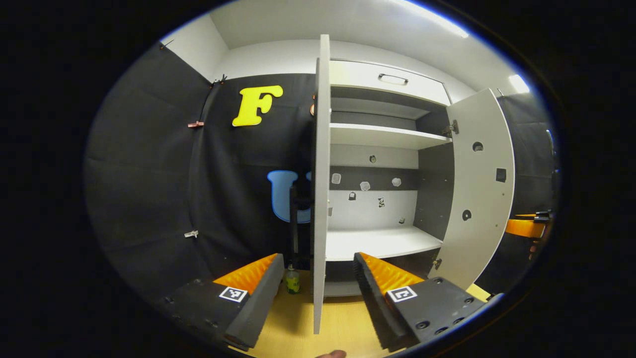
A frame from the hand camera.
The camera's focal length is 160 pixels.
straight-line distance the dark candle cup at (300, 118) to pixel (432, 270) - not found
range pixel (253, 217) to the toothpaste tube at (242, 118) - can't see any toothpaste tube
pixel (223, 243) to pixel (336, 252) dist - 73.7 cm
